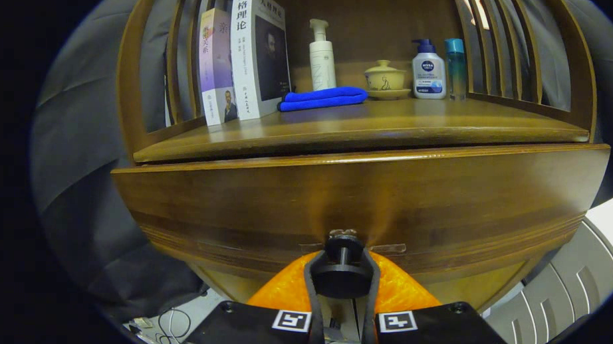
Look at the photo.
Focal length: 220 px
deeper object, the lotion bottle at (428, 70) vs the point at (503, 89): lotion bottle at (428, 70)
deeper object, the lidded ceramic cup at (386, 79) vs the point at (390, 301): lidded ceramic cup at (386, 79)
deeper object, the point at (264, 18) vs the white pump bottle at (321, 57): white pump bottle at (321, 57)
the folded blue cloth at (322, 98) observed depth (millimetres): 314
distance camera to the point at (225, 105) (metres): 0.325
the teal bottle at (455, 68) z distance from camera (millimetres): 273
